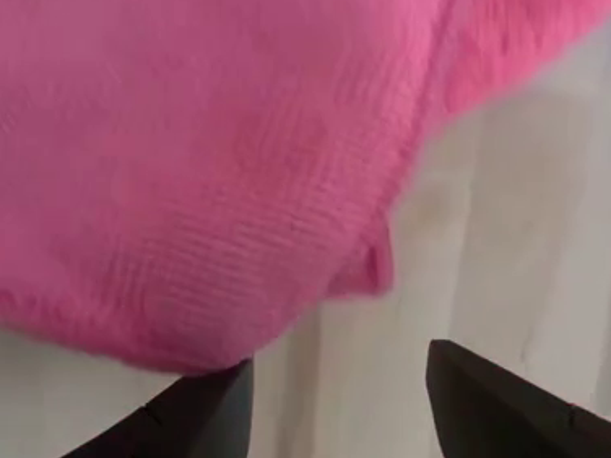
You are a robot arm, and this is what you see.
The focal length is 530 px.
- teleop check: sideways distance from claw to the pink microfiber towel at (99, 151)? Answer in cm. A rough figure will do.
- left by 4 cm
